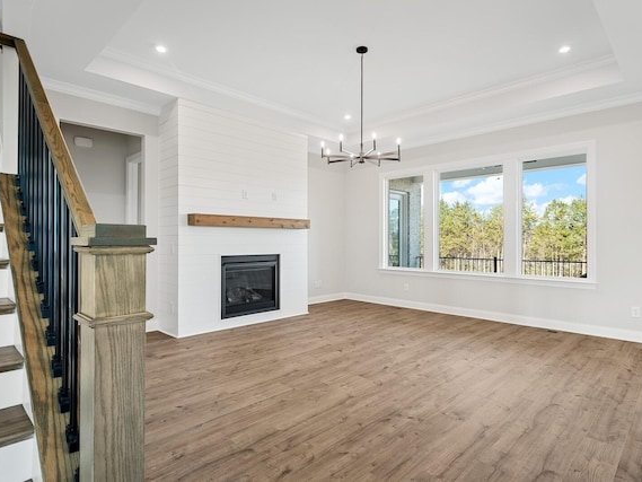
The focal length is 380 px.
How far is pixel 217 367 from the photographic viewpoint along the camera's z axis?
3559mm

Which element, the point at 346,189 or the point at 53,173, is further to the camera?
the point at 346,189

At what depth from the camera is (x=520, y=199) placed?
17.7 feet

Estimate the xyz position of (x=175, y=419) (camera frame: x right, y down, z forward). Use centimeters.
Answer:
(-95, 117, 254)

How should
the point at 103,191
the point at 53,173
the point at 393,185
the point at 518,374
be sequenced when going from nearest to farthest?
the point at 53,173, the point at 518,374, the point at 103,191, the point at 393,185

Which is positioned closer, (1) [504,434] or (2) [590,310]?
(1) [504,434]

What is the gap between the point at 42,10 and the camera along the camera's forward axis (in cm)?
292

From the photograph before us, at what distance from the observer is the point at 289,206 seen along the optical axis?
5864 mm

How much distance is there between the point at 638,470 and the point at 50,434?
8.95 feet

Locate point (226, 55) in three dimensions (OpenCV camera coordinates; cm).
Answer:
(-99, -194, 406)

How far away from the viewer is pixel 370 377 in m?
3.27

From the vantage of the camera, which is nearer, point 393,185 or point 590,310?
point 590,310

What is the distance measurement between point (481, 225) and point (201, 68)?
445cm

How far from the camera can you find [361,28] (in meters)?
3.48

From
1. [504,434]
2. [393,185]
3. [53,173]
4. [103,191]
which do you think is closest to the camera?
[53,173]

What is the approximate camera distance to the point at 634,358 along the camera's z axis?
377 cm

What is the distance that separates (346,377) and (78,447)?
227 centimetres

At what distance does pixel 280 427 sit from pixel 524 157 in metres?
4.81

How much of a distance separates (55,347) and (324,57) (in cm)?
360

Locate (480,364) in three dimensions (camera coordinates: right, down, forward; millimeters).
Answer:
(1528, 1180, 3646)

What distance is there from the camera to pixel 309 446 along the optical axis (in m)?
2.20

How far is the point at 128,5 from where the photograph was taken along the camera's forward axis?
9.36 feet

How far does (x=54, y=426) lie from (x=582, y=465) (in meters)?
2.48
